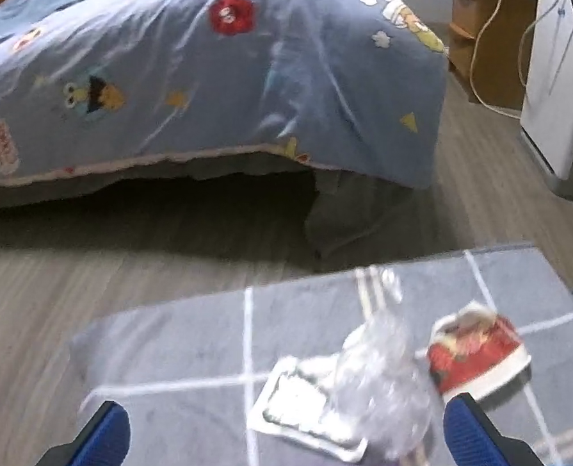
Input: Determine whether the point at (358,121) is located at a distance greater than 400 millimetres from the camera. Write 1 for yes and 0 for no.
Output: 1
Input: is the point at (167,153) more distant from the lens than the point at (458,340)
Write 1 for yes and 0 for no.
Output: 1
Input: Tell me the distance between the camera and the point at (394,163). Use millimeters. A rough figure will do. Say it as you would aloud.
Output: Six hundred thirty-four millimetres
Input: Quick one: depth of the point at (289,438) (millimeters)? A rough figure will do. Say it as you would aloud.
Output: Two hundred seventy-four millimetres
